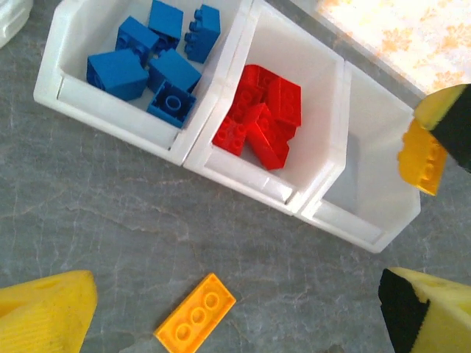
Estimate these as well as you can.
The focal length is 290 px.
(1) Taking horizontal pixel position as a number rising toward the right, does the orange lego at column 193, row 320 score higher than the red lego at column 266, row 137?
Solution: no
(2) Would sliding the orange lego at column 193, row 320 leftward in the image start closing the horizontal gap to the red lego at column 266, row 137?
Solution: no
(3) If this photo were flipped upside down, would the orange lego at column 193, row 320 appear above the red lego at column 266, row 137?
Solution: yes
